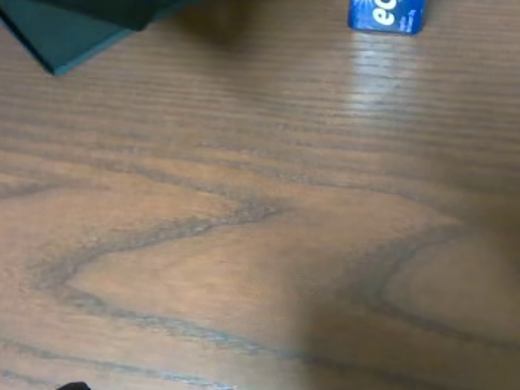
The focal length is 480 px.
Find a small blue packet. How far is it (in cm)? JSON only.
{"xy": [399, 8], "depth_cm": 23.1}
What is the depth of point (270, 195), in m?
0.22
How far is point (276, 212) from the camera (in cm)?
21.5
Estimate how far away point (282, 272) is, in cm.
20.6
